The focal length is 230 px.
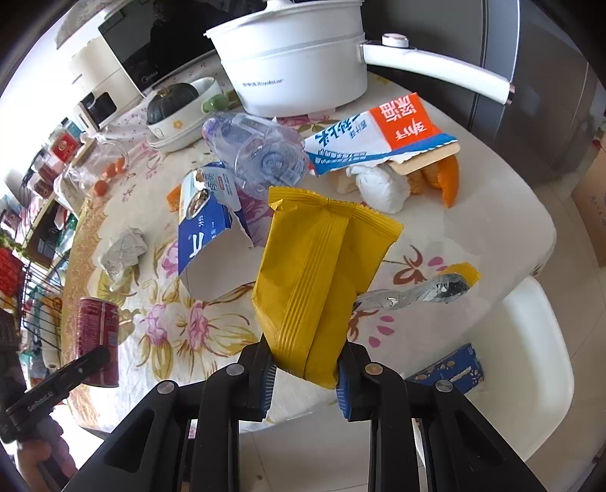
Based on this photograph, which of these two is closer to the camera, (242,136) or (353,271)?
(353,271)

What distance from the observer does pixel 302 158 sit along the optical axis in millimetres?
176

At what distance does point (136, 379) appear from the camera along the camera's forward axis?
0.609ft

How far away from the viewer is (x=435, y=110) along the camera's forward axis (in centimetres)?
25.3

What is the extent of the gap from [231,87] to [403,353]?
1.937 feet

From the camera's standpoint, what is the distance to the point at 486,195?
18.1 cm

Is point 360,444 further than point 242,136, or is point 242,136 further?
point 360,444

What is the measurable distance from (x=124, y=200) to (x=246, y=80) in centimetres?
30.6

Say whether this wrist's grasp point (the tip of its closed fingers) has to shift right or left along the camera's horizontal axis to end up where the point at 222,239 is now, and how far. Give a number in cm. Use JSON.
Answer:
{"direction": "left", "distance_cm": 5.8}

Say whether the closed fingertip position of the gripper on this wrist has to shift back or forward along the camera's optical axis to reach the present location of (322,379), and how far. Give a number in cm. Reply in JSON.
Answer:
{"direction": "back", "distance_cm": 4.1}

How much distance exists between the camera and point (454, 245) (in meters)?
0.17

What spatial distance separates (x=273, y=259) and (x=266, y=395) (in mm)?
55

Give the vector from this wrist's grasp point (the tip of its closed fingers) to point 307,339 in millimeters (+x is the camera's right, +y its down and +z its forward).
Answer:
(0, -8, -42)

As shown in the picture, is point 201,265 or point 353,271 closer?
point 353,271

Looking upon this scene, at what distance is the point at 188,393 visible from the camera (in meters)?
0.07

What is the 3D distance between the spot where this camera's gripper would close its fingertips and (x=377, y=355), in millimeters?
62

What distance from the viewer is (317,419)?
15.76 inches

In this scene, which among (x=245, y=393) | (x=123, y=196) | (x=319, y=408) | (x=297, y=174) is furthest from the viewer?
(x=123, y=196)

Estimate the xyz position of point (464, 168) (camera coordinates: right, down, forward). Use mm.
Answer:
(181, -111, 200)

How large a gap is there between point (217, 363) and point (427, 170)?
0.26 metres

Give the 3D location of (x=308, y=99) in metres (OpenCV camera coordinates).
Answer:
(0.005, -0.222, 0.253)

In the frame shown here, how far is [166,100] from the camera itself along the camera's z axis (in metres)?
0.27

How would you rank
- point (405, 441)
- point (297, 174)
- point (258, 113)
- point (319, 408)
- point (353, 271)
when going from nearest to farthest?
point (405, 441) < point (353, 271) < point (319, 408) < point (297, 174) < point (258, 113)

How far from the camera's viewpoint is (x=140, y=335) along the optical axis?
20.7 centimetres

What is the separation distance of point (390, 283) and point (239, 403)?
5.62 inches

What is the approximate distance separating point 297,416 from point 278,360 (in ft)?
0.31

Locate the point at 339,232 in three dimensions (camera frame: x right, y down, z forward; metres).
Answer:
(0.014, -0.014, 0.095)
